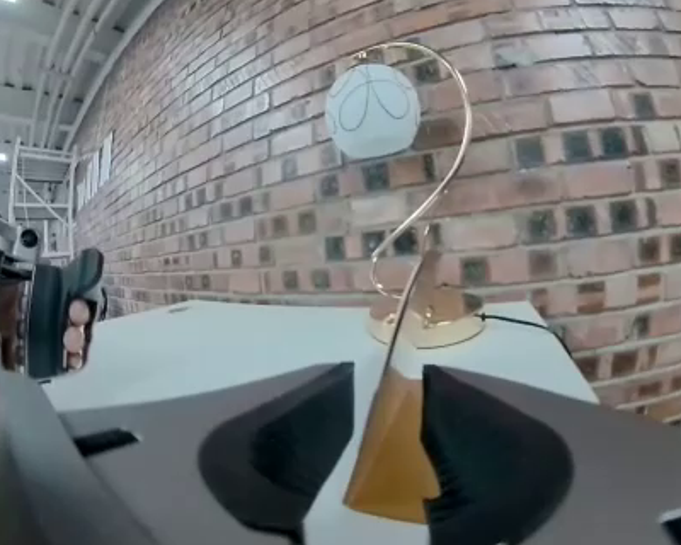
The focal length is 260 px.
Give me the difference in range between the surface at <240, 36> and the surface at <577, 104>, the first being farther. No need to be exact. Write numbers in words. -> Thirty-three centimetres.
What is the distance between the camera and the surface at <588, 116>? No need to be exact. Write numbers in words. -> Twenty-four centimetres.
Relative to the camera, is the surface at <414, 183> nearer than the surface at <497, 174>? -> No.
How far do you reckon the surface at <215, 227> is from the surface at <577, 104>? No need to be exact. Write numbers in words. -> Eighty-five centimetres.
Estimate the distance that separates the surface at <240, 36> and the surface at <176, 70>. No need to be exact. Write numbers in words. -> Forty-one centimetres.
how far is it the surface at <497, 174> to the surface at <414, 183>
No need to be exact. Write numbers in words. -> Fourteen centimetres.
